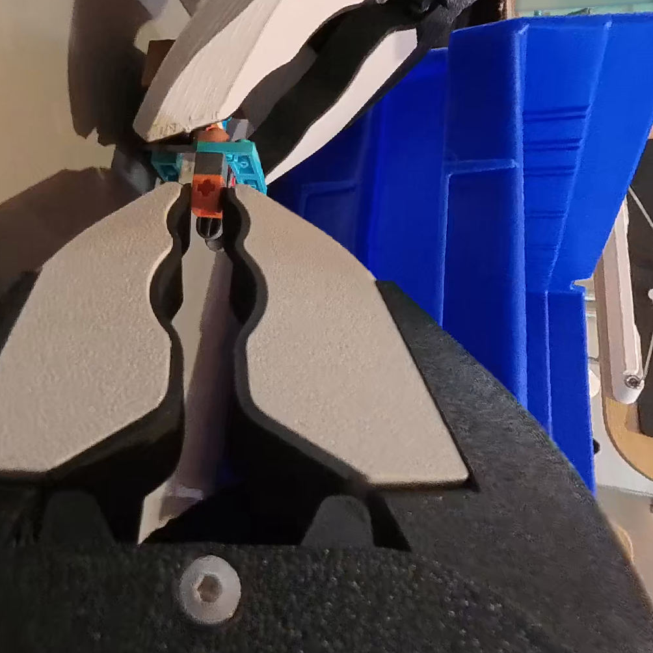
- pixel (191, 397) depth estimate (cm): 19.0
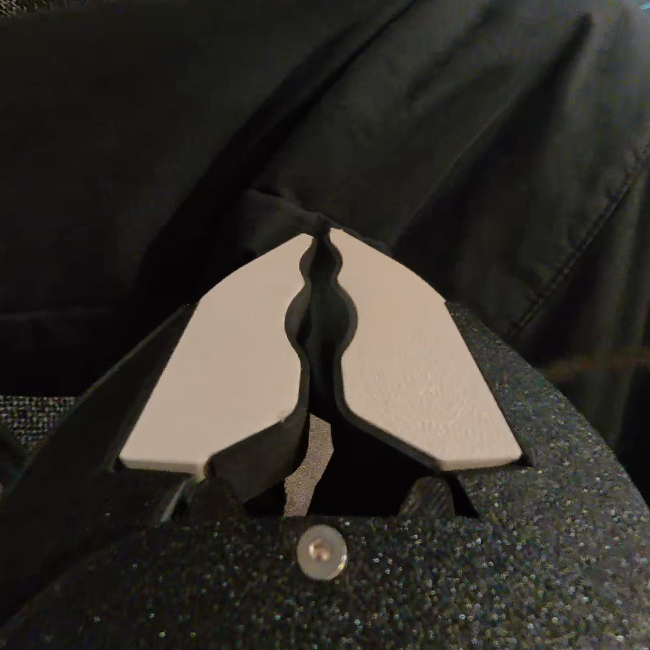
- pixel (290, 634) depth estimate (cm): 4.8
